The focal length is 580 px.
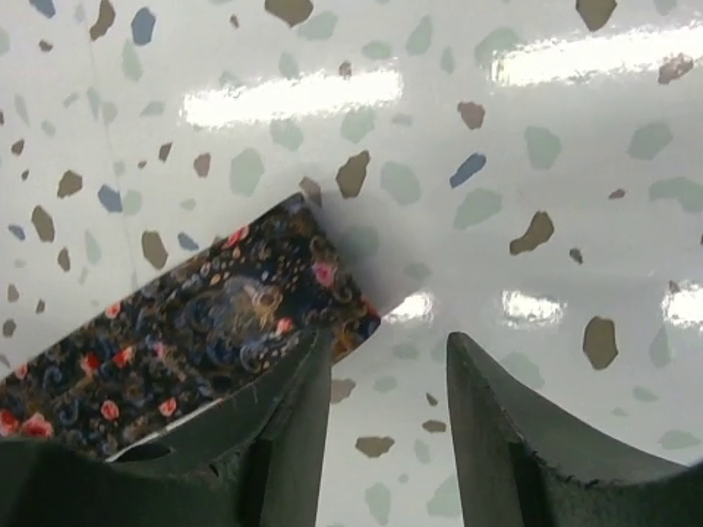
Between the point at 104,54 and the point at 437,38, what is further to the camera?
the point at 104,54

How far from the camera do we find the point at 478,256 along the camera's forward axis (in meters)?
0.218

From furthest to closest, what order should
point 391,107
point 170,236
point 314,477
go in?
point 170,236 → point 391,107 → point 314,477

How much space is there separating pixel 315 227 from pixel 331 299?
28 mm

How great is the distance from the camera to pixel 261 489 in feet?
0.244

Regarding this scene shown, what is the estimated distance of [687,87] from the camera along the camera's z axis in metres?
0.177

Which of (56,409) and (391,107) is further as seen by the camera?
(56,409)

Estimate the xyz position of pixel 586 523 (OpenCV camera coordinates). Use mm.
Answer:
(20, 23, 48)

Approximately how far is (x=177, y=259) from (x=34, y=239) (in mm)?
93

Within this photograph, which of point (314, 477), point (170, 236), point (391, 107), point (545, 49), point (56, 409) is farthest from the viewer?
point (56, 409)

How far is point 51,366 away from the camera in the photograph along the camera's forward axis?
0.323m

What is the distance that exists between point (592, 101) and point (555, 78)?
15 millimetres

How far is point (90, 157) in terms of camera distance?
0.930ft

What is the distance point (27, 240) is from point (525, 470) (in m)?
0.317

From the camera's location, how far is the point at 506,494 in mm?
72

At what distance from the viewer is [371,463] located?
0.260 metres

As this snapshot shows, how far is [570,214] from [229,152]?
143 millimetres

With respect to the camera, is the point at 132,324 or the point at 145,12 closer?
the point at 145,12

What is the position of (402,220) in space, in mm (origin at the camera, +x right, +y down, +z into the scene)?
(20, -17, 227)

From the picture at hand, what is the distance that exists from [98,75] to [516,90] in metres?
0.187

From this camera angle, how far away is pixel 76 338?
1.028 ft

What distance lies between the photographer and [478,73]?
202 millimetres

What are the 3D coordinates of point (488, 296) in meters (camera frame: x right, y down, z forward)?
(0.053, 0.013, 0.220)
